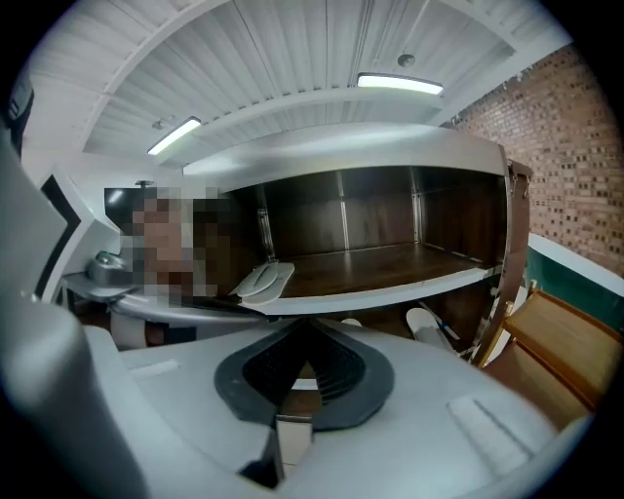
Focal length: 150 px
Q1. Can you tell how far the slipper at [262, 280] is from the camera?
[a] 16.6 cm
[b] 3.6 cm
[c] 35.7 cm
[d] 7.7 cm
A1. c

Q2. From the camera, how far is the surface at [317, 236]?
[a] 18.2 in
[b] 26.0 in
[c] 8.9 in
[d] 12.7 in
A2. b

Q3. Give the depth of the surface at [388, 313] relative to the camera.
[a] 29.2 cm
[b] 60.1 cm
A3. b

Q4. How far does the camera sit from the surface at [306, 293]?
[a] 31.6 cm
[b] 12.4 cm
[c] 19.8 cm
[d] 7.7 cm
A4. a

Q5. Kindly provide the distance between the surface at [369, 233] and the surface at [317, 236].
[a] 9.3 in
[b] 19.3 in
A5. a

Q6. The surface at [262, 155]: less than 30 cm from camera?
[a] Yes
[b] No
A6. a

